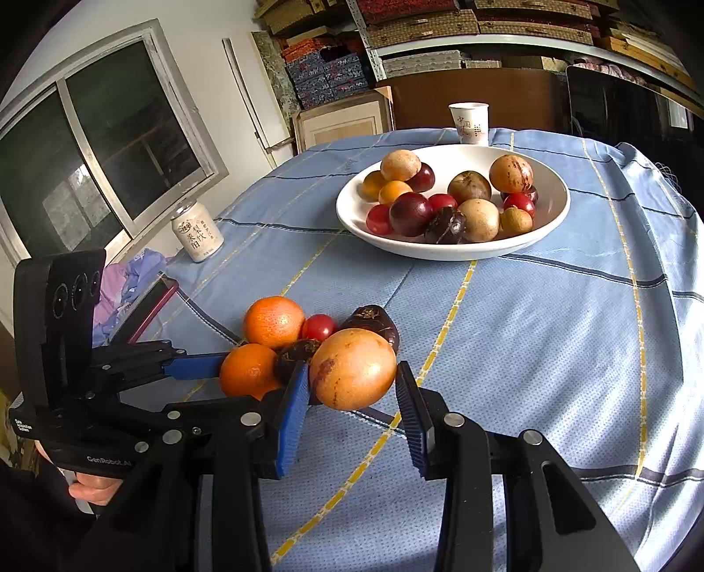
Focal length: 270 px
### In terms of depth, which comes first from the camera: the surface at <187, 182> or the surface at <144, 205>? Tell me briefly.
the surface at <144, 205>

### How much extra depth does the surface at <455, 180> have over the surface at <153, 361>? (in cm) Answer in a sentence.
That's about 8.8cm.

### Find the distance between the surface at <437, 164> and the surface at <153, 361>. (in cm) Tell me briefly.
Just about 39.8cm.

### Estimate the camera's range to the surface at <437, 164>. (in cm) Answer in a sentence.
Its depth is about 33.8cm.

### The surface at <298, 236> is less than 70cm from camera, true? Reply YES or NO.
YES

